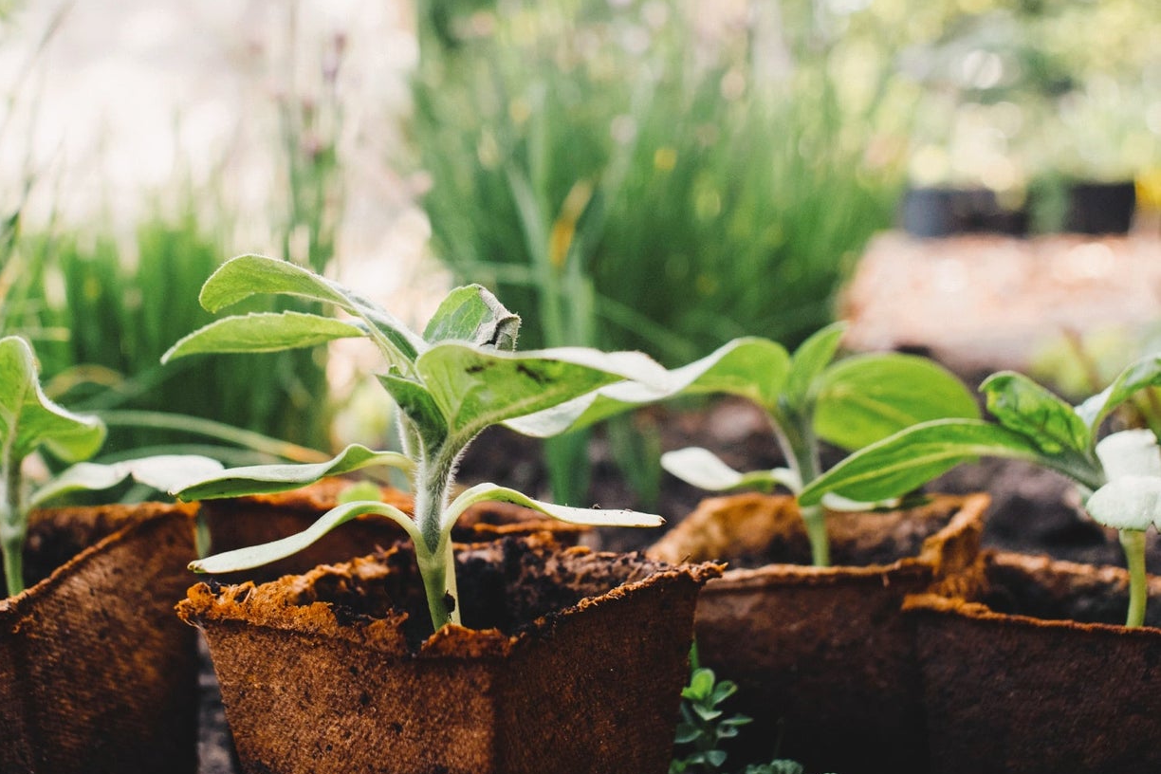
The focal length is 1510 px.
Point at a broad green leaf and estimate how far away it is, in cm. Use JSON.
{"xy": [916, 459], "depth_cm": 27.5}
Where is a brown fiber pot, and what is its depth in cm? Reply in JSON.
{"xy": [455, 746], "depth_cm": 23.3}
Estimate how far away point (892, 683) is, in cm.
28.3
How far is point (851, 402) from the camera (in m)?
0.32
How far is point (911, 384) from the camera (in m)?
0.31
